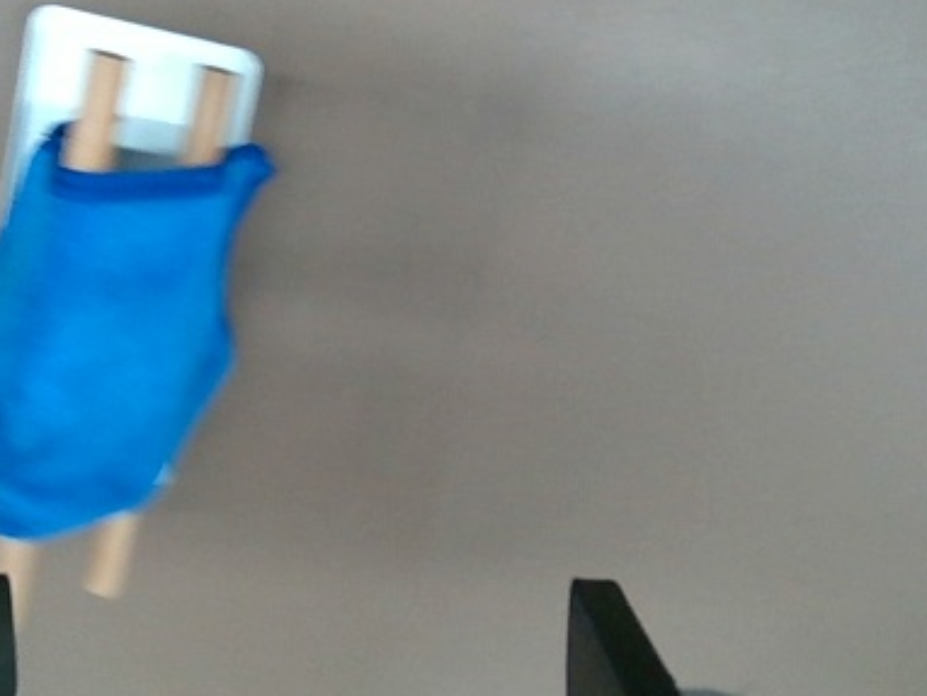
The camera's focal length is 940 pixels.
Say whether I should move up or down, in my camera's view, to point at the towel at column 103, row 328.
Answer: Up.
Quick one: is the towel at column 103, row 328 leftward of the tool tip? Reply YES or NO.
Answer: YES.
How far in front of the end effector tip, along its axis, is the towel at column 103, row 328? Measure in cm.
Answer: 19.4 cm.
